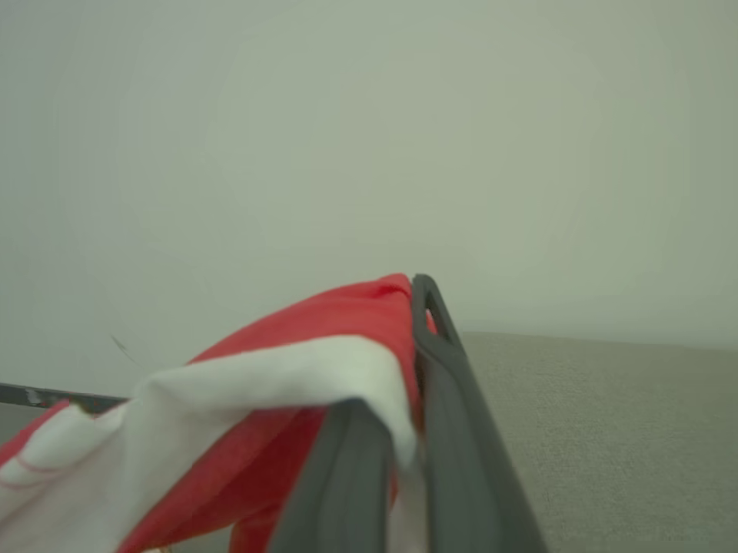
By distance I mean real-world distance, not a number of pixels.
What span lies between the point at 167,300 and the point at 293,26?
1.512ft

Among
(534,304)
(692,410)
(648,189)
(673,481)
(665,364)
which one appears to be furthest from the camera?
(534,304)

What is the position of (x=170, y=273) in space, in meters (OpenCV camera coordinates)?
(-0.318, -0.004, 0.625)

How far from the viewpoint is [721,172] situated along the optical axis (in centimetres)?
48.5

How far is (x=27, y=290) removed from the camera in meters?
0.658

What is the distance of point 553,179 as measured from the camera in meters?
0.512

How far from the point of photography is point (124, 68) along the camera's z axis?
1.633 ft

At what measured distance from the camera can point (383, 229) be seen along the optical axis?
0.565 m

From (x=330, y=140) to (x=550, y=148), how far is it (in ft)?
0.972

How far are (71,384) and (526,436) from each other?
0.829 m

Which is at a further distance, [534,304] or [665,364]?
[534,304]

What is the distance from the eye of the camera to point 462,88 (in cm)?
47.4

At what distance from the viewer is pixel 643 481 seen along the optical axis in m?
0.277

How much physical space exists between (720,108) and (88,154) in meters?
0.861

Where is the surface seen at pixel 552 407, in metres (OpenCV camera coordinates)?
(0.177, 0.126, 0.356)

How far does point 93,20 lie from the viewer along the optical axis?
47.4 centimetres

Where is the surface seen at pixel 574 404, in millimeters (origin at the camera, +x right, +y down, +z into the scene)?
(200, 124, 357)

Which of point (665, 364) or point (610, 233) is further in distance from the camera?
point (610, 233)

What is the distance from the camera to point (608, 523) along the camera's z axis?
0.821 ft

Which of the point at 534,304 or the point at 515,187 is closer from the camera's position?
the point at 515,187

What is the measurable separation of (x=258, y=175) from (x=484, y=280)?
0.372 metres

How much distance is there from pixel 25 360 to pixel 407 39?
34.22 inches

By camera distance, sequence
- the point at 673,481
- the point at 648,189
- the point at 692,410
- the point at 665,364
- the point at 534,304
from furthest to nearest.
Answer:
the point at 534,304
the point at 648,189
the point at 665,364
the point at 692,410
the point at 673,481
